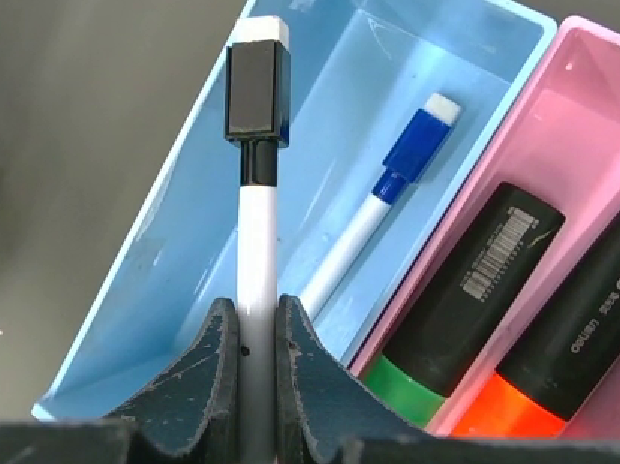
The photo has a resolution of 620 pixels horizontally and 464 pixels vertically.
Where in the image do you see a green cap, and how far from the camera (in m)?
(406,389), 0.204 m

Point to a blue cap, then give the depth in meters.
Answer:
(414,147), 0.202 meters

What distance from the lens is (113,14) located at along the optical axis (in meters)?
0.245

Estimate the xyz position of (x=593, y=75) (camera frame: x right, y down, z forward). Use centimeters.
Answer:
(7.8, -4.3, 16.4)

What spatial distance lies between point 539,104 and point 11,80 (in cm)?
22.4

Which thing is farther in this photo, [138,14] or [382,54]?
[138,14]

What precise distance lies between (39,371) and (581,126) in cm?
24.7

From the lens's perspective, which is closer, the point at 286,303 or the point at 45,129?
the point at 286,303

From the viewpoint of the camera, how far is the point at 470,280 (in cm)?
19.9

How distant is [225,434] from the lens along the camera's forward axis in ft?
0.224

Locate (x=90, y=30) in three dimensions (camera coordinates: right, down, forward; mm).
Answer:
(-95, -88, 248)

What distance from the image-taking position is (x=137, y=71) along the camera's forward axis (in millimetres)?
244

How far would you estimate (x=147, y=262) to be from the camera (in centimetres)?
18.6

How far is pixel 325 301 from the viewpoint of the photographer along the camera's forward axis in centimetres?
22.1

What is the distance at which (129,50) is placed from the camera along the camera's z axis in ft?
0.802

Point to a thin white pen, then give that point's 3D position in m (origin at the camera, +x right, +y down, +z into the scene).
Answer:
[255,240], at (-0.012, 0.002, 0.133)

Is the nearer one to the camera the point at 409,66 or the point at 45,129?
the point at 409,66

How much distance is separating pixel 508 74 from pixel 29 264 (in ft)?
0.710

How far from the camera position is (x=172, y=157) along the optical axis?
0.166 meters

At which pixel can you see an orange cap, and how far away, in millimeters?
(511, 410), 196 millimeters

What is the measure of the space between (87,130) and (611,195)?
20.7 centimetres

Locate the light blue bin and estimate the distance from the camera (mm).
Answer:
[397,30], 214 mm
